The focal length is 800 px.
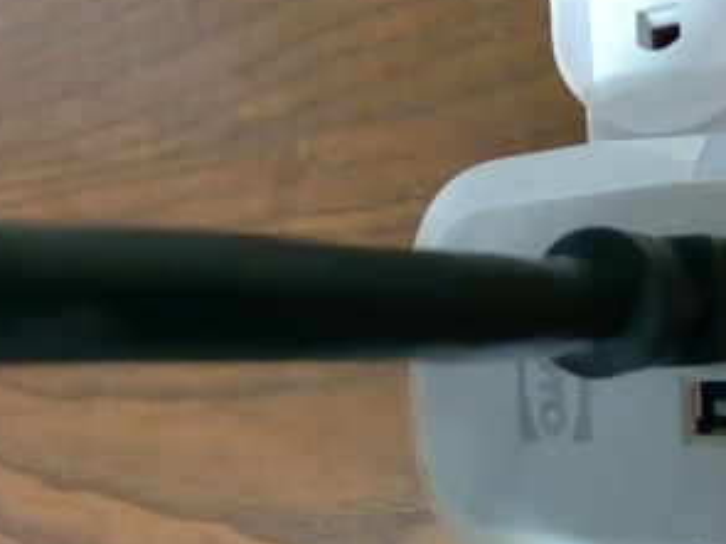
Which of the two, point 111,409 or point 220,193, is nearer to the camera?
point 220,193

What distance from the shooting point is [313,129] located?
7.40 inches

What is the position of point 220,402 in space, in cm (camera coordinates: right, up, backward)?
(-3.4, -3.2, -20.5)

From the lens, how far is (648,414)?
0.251ft

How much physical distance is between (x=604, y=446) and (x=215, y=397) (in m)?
0.141

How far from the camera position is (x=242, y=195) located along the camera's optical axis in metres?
0.202

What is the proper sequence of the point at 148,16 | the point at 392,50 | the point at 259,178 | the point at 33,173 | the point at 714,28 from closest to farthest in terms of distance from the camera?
the point at 714,28, the point at 392,50, the point at 259,178, the point at 148,16, the point at 33,173

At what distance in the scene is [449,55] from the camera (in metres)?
0.166

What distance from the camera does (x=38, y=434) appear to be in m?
0.253

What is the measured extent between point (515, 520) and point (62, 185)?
0.643 feet

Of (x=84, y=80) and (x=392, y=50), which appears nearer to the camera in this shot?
(x=392, y=50)

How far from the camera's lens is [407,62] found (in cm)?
17.2

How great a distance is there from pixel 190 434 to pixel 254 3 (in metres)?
0.107

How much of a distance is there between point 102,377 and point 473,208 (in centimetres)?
16.9

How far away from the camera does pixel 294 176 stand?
191 millimetres

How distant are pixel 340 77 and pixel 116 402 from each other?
11.0 centimetres

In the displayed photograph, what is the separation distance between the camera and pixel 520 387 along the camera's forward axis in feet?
0.282

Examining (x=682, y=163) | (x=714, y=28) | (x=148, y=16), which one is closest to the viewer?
(x=682, y=163)

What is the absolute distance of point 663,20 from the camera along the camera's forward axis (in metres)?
0.106

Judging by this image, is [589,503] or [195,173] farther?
[195,173]

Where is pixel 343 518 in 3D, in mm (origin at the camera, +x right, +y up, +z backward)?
(-4, -55, -180)

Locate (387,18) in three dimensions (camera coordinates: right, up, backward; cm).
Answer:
(0.6, 5.4, -17.6)

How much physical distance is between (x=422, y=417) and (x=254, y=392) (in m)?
0.106
